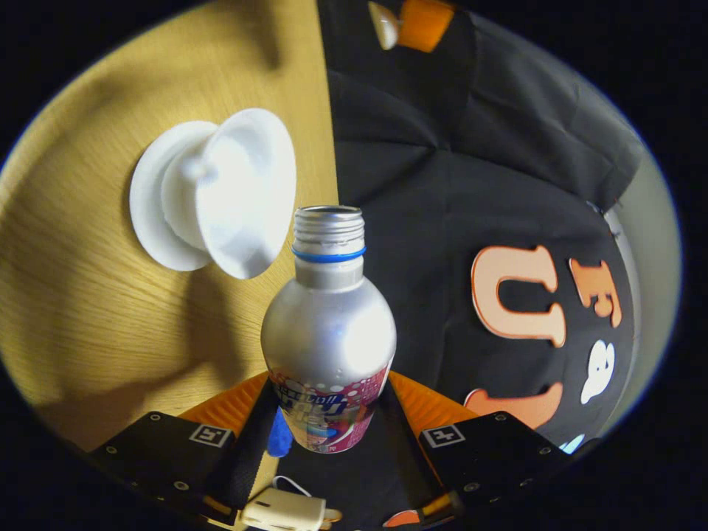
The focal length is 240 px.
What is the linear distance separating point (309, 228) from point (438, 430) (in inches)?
4.09

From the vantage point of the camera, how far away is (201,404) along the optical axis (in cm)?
8.0

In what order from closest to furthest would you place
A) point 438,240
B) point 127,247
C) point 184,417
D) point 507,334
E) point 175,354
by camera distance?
point 184,417 → point 127,247 → point 175,354 → point 507,334 → point 438,240

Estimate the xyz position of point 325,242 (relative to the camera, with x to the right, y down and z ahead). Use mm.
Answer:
(-10, -9, 82)

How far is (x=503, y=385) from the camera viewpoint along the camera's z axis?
0.38 meters

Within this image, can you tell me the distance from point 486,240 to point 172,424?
71.2cm

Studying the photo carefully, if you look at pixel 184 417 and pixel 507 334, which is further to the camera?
pixel 507 334

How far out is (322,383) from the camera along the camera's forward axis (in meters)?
0.08

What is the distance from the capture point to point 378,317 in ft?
0.31

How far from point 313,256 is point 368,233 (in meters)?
0.57

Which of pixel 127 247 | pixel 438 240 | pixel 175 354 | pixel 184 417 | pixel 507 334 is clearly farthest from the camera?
pixel 438 240

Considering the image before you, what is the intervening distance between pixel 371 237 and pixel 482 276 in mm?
317

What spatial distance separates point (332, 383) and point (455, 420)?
6.2cm

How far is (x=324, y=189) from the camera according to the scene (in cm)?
50.4

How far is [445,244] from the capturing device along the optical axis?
23.32 inches

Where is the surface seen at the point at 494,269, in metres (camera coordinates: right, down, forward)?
(0.367, 0.009, 0.538)

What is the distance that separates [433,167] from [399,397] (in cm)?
79.1

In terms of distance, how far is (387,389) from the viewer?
117mm

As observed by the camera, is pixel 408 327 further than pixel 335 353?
Yes

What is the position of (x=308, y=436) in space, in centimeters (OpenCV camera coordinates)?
(-2.4, 11.9, 10.8)

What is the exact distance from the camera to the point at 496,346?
0.44 m

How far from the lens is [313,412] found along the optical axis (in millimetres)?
93

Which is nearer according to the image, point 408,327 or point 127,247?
point 127,247
